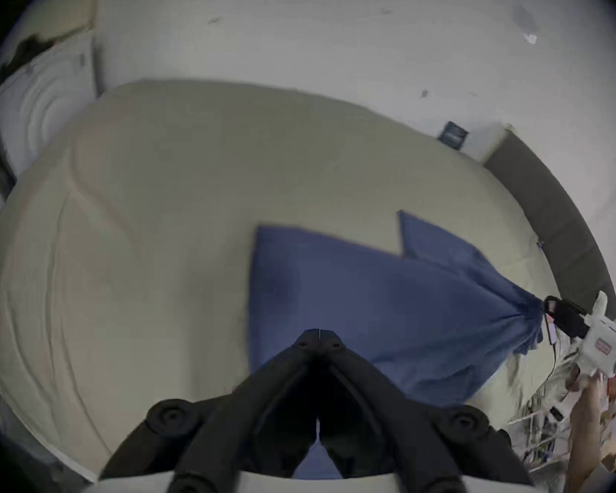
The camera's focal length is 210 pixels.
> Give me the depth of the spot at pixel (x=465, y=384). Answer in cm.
The spot at pixel (x=465, y=384) sits about 22.3 cm away.
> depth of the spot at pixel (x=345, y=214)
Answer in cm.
It's 34.7 cm away.
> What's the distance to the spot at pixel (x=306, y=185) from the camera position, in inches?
Looks like 14.3 in.
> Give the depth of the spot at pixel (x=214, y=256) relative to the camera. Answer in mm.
It's about 250 mm away.
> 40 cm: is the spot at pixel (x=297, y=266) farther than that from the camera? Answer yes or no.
No
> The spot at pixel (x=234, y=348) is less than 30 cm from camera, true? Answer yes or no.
Yes
